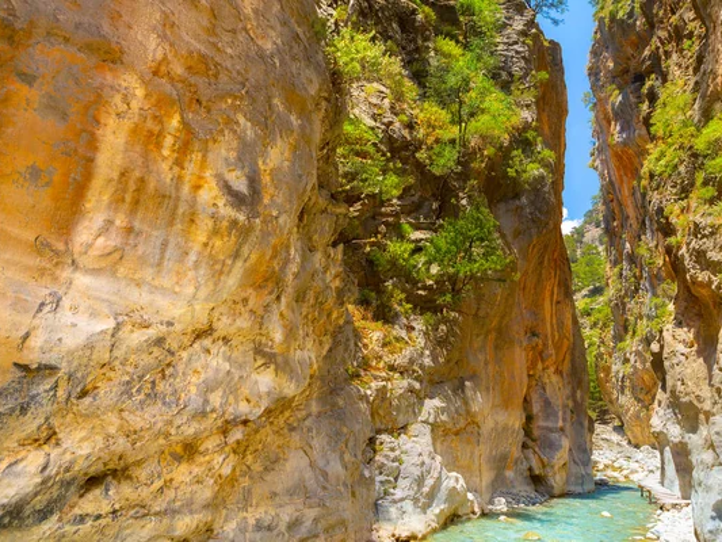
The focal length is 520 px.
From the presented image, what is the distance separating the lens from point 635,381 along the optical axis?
23925 millimetres

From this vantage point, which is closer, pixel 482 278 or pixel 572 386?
pixel 482 278

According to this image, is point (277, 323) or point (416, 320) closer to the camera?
point (277, 323)

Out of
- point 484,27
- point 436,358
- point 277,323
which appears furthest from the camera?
point 484,27

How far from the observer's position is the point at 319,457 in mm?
8232

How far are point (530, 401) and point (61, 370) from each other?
18708mm

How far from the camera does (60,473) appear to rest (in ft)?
15.1

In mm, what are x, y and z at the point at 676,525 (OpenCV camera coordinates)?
(7163, 5762, 11716)

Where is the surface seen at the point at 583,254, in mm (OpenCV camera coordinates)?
(21920, -1675, 50897)

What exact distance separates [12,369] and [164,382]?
1453 mm

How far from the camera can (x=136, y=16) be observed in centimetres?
496

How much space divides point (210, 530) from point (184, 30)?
5683mm

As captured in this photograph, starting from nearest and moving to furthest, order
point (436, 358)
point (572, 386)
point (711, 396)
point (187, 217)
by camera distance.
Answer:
point (187, 217), point (711, 396), point (436, 358), point (572, 386)

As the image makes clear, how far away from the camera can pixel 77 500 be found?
487 centimetres

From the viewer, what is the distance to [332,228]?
9107mm

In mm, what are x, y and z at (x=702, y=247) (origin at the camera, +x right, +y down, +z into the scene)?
(7545, -525, 11412)

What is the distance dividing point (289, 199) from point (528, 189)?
14.0 meters

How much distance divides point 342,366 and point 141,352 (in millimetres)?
5371

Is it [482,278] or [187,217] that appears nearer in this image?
[187,217]

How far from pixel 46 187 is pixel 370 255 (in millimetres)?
9661

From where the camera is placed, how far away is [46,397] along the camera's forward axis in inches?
176

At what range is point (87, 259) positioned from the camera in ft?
15.4

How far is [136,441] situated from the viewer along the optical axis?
518 cm
